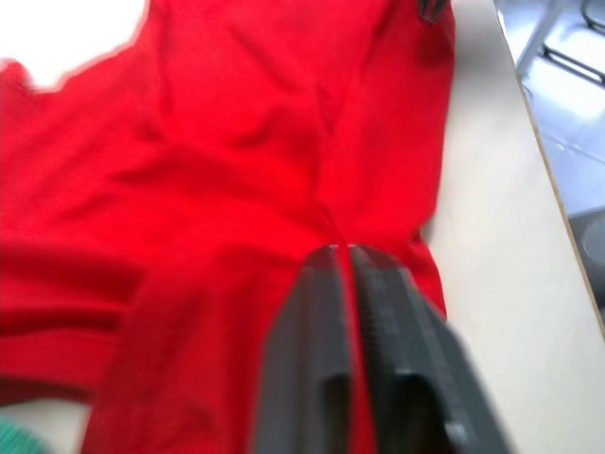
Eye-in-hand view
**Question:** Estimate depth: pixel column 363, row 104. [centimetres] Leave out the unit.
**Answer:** 22.1

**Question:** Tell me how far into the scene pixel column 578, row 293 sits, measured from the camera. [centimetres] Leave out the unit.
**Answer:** 16.6

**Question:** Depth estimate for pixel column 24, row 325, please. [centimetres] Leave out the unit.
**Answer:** 14.6

